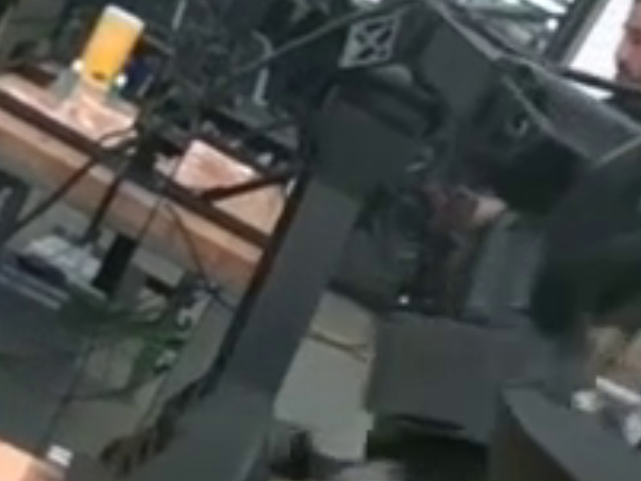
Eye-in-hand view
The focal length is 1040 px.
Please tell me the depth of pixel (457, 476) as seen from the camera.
Roughly 34.5 cm.
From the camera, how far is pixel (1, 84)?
Pixel (1, 84) sits about 211.0 cm away.
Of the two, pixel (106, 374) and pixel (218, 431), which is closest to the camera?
The closer one is pixel (218, 431).
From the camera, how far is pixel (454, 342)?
Somewhere near 35.6 cm.
